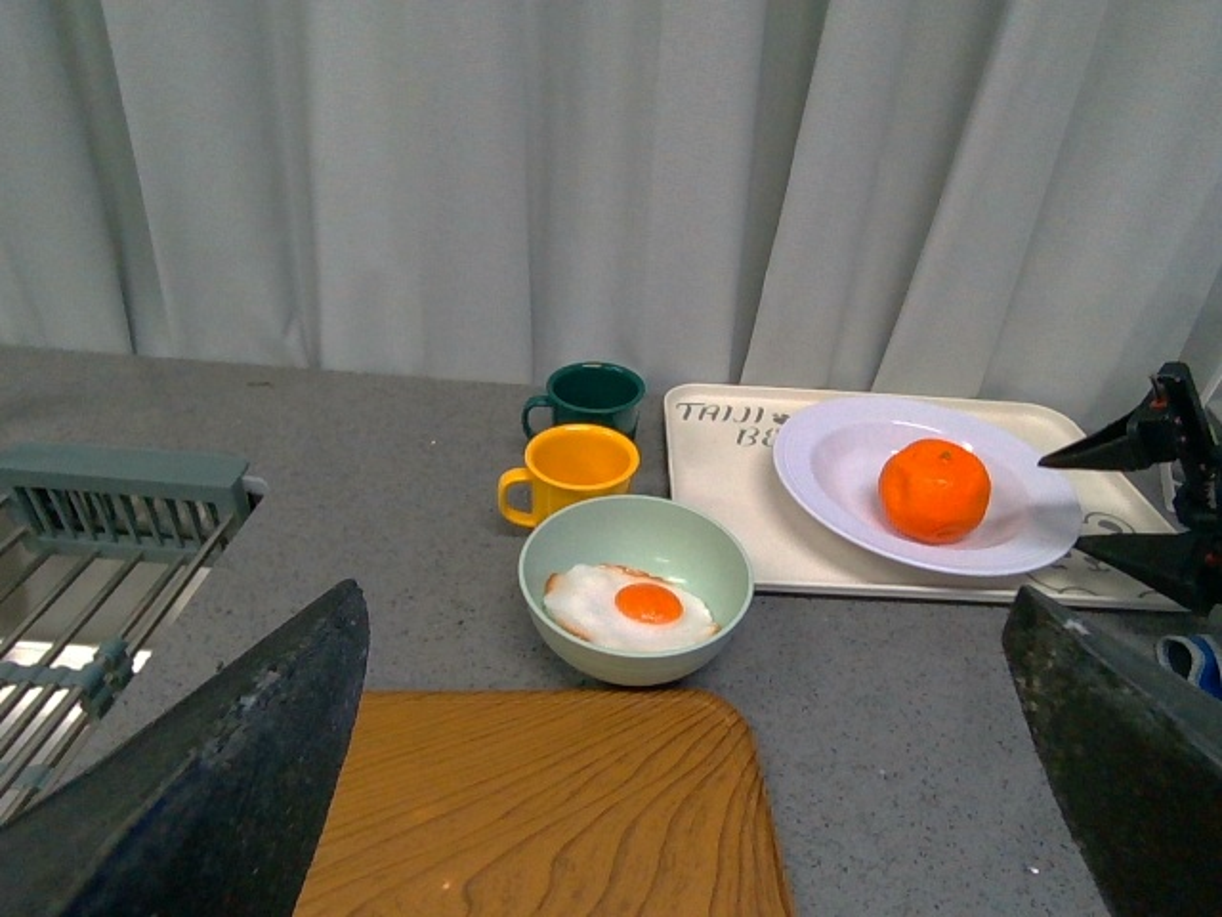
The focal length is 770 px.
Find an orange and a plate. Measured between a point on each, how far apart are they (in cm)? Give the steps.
Orange: pixel (936, 488), depth ≈ 52.4 cm
Plate: pixel (833, 447), depth ≈ 63.8 cm
Difference across the image ≈ 4.9 cm
Depth difference = 63.8 - 52.4 = 11.4 cm
Distance = sqrt(difference across the image^2 + depth difference^2) = sqrt(4.9^2 + 11.4^2) = 12.4 cm
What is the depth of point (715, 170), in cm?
60.0
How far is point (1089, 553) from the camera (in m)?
0.496
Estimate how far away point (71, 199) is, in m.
0.654
